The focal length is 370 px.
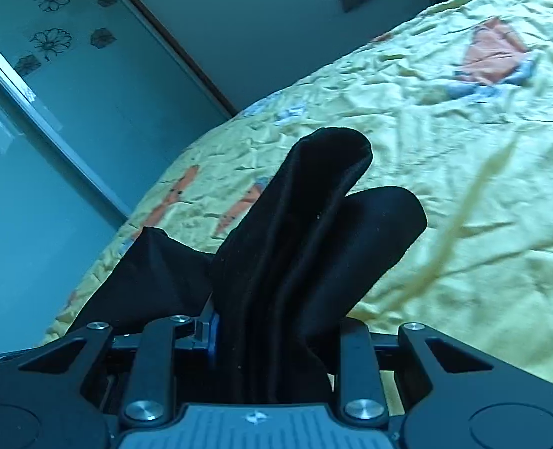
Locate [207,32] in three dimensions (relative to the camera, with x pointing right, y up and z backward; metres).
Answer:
(-0.293, 0.840, -1.466)

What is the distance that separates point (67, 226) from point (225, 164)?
2.353 feet

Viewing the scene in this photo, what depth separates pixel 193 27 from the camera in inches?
57.54

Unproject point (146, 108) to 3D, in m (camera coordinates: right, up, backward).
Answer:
(-0.507, 0.457, -1.358)

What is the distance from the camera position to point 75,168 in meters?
1.063

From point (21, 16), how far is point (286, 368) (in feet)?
4.992

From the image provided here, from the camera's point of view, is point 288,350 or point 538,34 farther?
point 538,34

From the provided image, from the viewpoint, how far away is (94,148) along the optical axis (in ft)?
3.799

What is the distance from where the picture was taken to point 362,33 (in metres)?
1.273

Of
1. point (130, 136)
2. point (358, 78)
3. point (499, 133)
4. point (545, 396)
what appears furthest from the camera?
point (130, 136)

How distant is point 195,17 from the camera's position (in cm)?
142.2

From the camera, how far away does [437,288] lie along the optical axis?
0.661 feet

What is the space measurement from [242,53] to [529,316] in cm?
158.6

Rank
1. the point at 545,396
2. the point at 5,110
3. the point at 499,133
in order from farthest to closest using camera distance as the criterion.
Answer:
the point at 5,110, the point at 499,133, the point at 545,396

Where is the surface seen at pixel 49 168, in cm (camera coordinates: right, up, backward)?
(-73.0, 17.6, -103.7)

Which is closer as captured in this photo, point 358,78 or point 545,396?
point 545,396

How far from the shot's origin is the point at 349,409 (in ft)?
0.194

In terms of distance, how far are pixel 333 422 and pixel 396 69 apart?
498mm

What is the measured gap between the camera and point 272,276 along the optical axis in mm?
106

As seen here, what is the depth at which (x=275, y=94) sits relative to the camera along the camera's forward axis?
0.777 meters

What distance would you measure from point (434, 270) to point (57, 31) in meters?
1.487

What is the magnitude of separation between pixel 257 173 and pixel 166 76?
1208 mm

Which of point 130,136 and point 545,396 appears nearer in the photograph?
point 545,396
